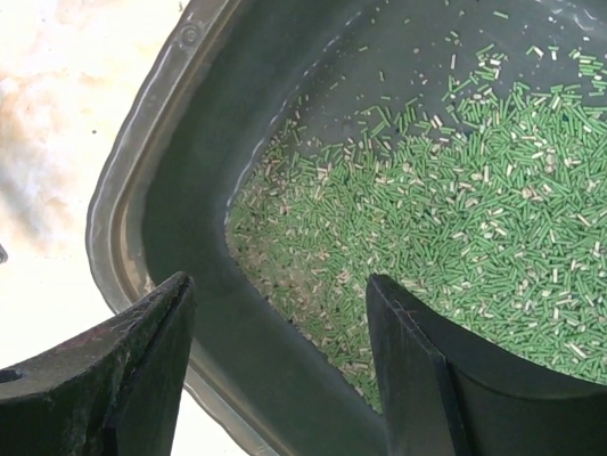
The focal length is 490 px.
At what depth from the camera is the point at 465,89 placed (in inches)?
9.66

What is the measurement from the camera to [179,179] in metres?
0.255

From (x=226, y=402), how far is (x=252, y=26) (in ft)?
0.546

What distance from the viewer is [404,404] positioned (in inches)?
4.13

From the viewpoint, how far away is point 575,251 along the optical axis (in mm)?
229

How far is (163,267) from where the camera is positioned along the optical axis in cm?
23.4

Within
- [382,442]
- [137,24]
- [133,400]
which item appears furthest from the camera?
[137,24]

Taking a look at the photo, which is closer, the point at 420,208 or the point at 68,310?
the point at 420,208

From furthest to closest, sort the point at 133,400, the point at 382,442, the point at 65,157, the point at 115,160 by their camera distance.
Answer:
1. the point at 65,157
2. the point at 382,442
3. the point at 115,160
4. the point at 133,400

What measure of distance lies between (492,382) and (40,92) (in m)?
0.373

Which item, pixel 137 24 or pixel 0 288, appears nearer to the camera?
pixel 137 24

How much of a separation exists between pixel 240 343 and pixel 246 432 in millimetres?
50

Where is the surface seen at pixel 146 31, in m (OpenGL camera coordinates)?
(-0.102, 0.128, -0.315)

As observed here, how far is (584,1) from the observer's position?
223mm

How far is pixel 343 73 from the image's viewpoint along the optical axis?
266mm

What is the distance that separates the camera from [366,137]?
0.264 m

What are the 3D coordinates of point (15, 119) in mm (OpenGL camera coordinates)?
(-215, 81, -360)

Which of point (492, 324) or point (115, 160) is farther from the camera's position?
point (492, 324)

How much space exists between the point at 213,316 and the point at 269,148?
10.0 cm

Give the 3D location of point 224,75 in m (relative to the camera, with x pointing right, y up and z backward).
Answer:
(-0.038, 0.073, -0.235)

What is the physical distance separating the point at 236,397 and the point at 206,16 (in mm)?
150

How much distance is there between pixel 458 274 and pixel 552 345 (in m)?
0.054

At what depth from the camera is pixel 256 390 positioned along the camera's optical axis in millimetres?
224
